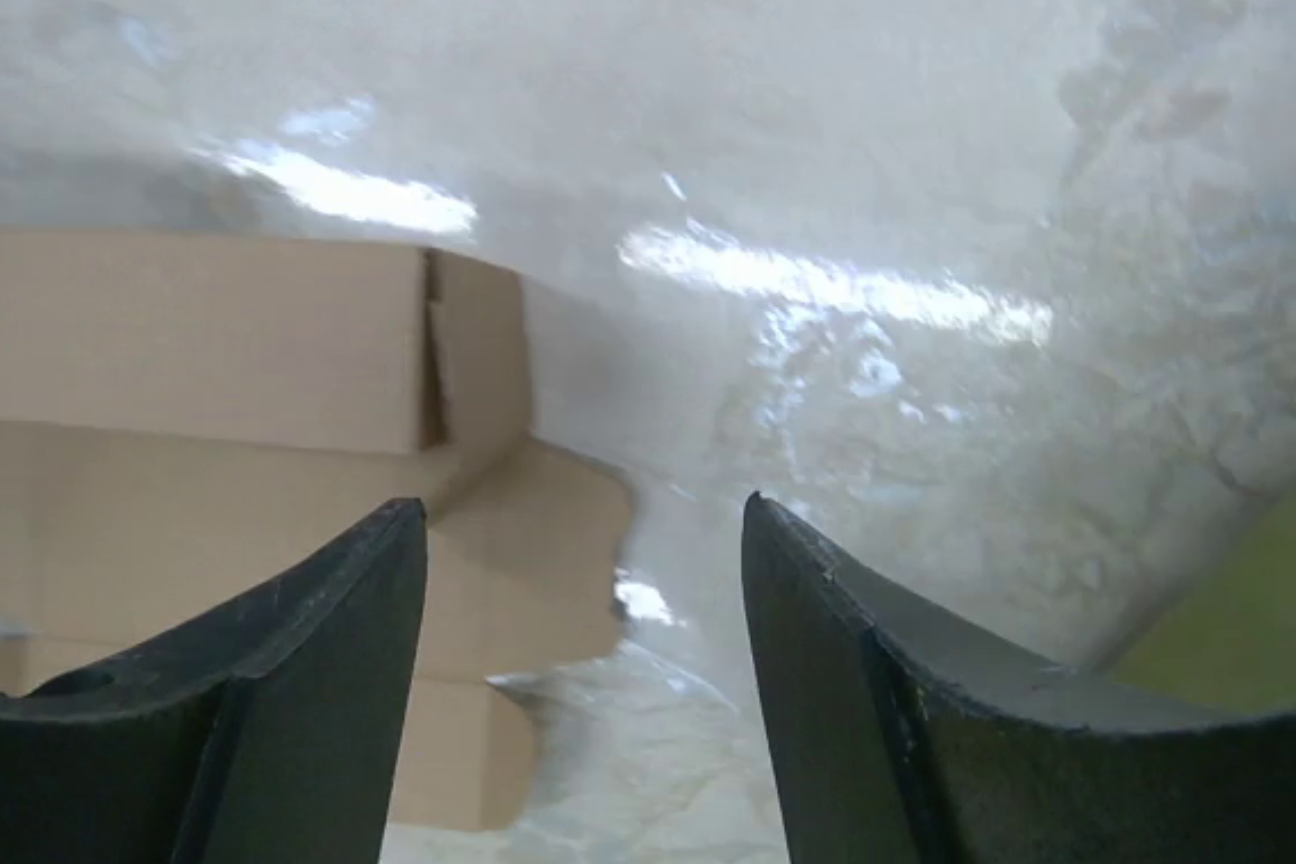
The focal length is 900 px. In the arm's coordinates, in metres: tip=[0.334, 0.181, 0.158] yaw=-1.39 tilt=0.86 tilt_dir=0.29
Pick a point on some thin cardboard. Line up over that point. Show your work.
Thin cardboard: pixel (171, 405)
Spot straight below the gripper: (640, 452)
Error right in the picture ≈ -0.109 m
Error up in the picture ≈ 0.018 m
Picture right, in the arm's axes = (cos(yaw), sin(yaw)) = (cos(-1.39), sin(-1.39)) = (0.180, -0.984)
Picture up, in the arm's axes = (-sin(yaw), cos(yaw)) = (0.984, 0.180)
Move = error right · picture right + error up · picture up = -0.109 · (0.180, -0.984) + 0.018 · (0.984, 0.180) = (-0.002, 0.110) m
New position = tip + move = (0.334, 0.181) + (-0.002, 0.110) = (0.332, 0.291) m
Distance to move = √((-0.002)² + 0.110²) = 0.110 m
Lined up already (within 0.02 m)? 0.110 ≥ 0.02, so no
